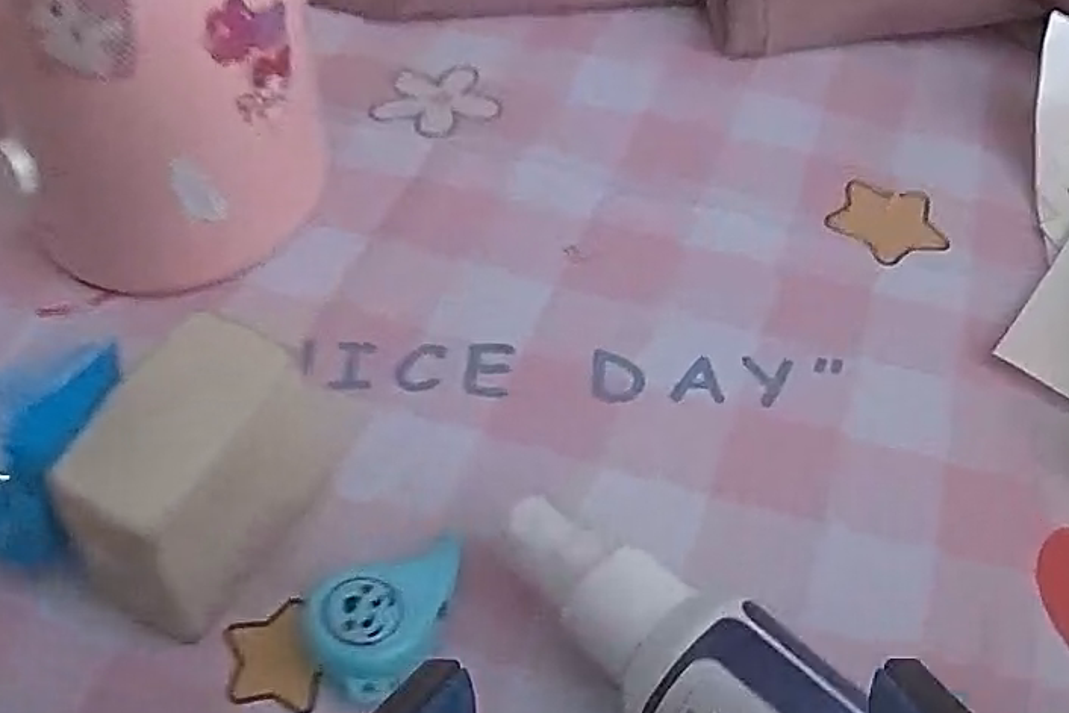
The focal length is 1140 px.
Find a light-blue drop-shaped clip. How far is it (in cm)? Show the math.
Position in the image: (370, 619)
Edge pixels: (312, 653), (447, 606)
Span in pixels = √((447 - 312)² + (653 - 606)²) = 143 px
Real span ≈ 2.8 cm
Depth = focal length × real span / span in pixels = 1140 × 2.8 / 143 = 22.3 cm
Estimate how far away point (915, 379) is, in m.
0.276
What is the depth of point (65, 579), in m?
0.219
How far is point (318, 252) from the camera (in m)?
0.288
